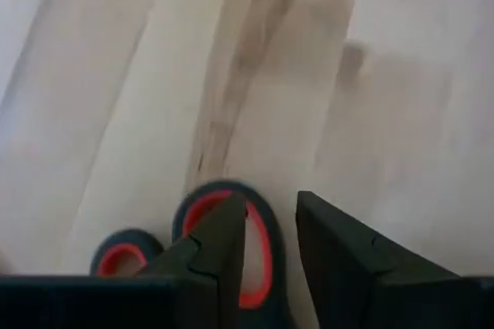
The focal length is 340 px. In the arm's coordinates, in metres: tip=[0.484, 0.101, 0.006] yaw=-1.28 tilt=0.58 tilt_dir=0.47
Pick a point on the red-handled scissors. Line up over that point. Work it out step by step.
Red-handled scissors: pixel (267, 238)
Going straight down, the gripper lands at: (274, 206)
Gap right in the image ≈ -0.002 m
Gap up in the image ≈ -0.012 m
Image right, in the arm's axes = (cos(yaw), sin(yaw)) = (cos(-1.28), sin(-1.28)) = (0.287, -0.958)
Image up, in the arm's axes = (-sin(yaw), cos(yaw)) = (0.958, 0.287)
Move = gap right × image right + gap up × image up = -0.002 × (0.287, -0.958) + (-0.012) × (0.958, 0.287) = (-0.012, -0.002) m
Target = tip + move = (0.484, 0.101) + (-0.012, -0.002) = (0.472, 0.099) m
Distance to move = √((-0.012)² + (-0.002)²) = 0.012 m
Lined up before the move (within 0.02 m)? 0.012 < 0.02, so yes
